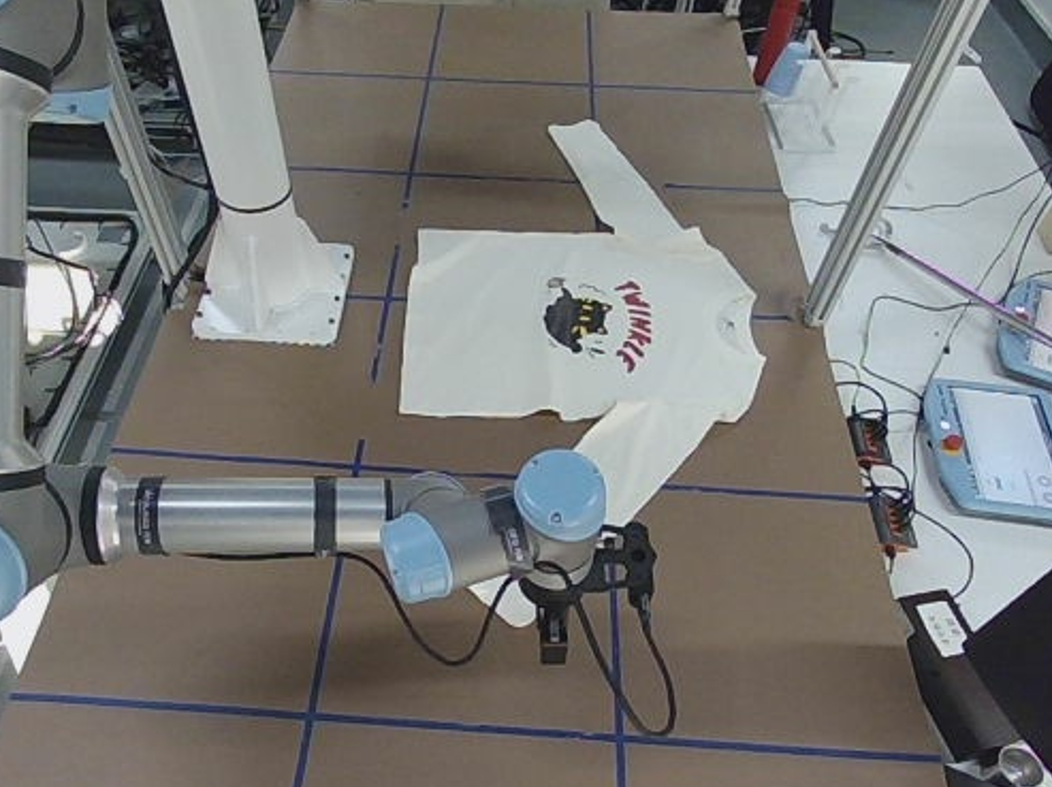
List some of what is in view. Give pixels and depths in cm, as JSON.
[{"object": "aluminium frame post", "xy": [954, 30], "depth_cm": 101.1}, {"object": "red cylinder bottle", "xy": [777, 30], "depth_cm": 200.5}, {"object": "small relay circuit board", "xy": [869, 436], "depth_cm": 137.3}, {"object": "silver reacher grabber tool", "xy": [1003, 312], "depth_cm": 157.8}, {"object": "clear acrylic rack", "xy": [799, 99], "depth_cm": 195.8}, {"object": "black power adapter box", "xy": [963, 698], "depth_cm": 107.6}]
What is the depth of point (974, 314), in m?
1.60
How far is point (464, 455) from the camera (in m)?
1.26
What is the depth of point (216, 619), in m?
1.10
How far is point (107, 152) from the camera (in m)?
1.26
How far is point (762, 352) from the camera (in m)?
1.40
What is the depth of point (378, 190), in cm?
167.5
